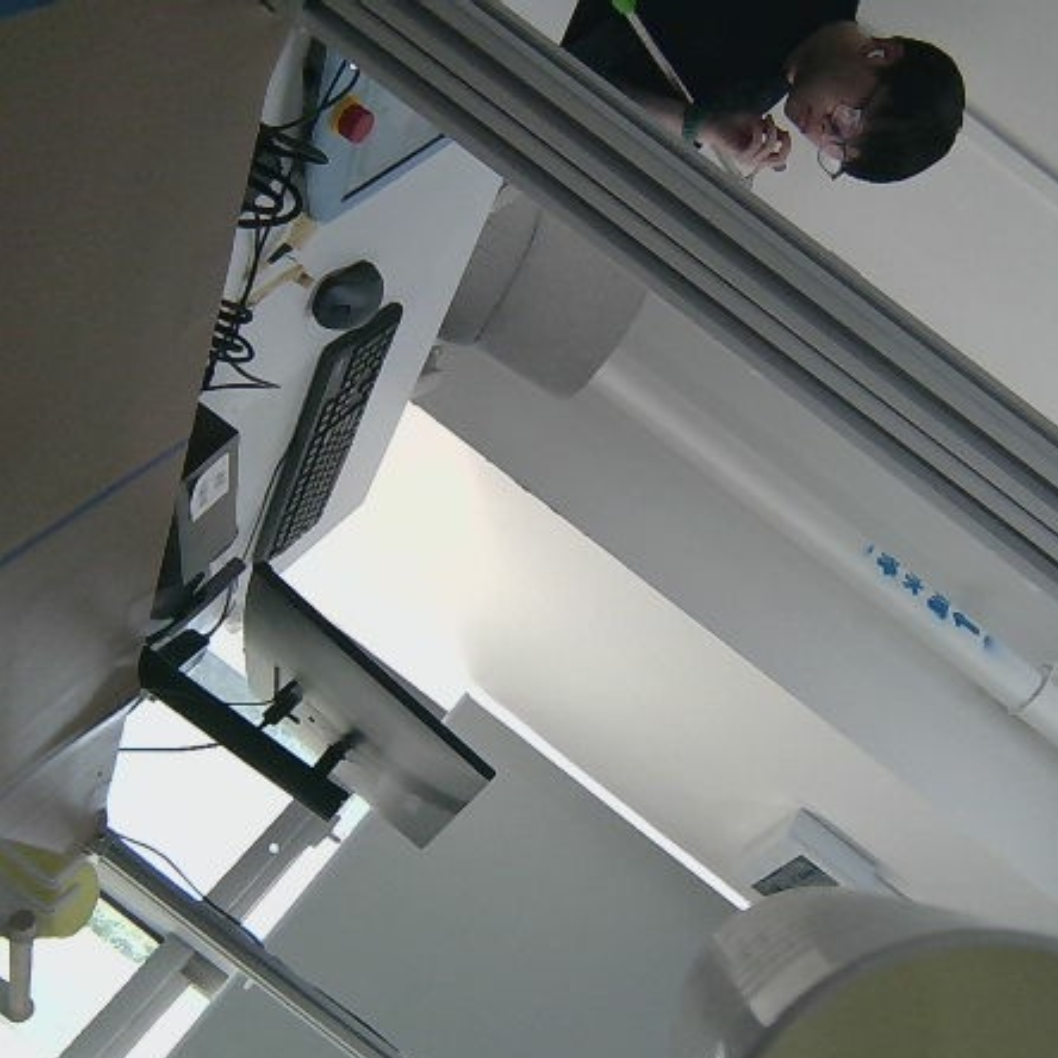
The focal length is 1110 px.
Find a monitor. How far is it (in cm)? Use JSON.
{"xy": [377, 739], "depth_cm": 120.1}
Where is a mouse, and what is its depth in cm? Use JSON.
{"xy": [346, 299], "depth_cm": 113.9}
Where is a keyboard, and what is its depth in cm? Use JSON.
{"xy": [351, 363], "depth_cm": 130.1}
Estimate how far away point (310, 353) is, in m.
1.228
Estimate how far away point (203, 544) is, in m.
1.135
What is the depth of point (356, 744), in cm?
126.3
